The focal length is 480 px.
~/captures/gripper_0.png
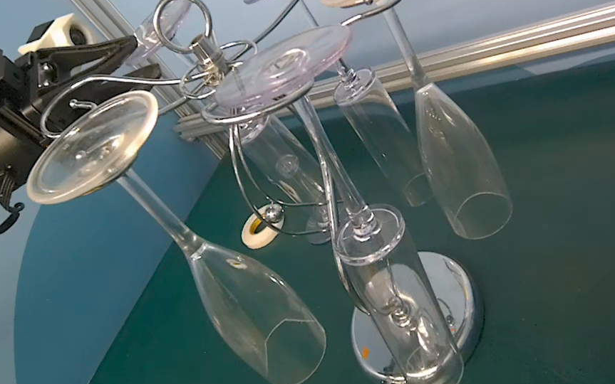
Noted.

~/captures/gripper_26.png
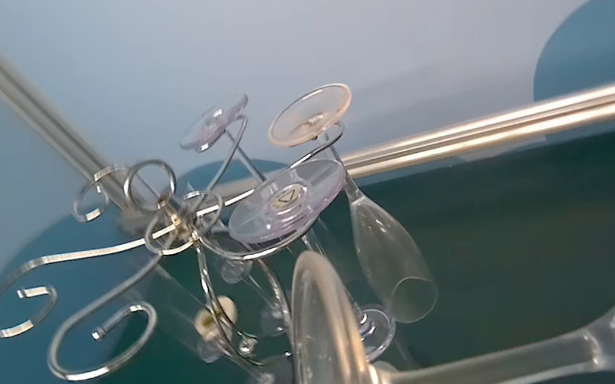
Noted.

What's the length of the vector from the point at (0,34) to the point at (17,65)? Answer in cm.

5.6 cm

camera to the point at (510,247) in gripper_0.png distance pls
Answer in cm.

48.8 cm

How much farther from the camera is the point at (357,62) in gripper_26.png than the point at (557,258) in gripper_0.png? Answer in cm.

21.2 cm

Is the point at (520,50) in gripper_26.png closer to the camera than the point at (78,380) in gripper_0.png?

Yes

